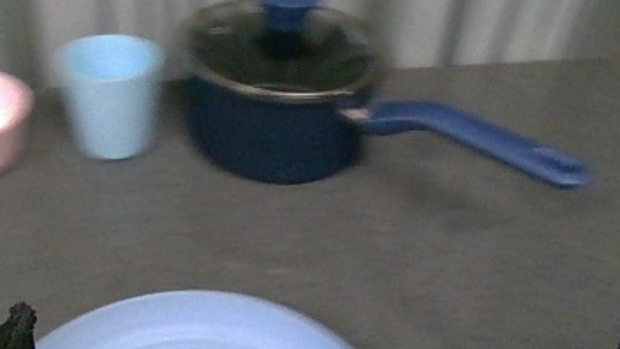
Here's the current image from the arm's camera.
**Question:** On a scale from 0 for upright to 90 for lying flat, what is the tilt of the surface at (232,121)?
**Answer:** 4 deg.

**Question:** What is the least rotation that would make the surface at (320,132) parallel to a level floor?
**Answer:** 87 deg.

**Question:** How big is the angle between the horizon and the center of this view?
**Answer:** 36 deg.

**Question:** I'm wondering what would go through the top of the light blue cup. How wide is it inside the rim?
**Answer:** 7.4 cm.

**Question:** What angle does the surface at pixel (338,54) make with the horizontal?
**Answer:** 1 deg.

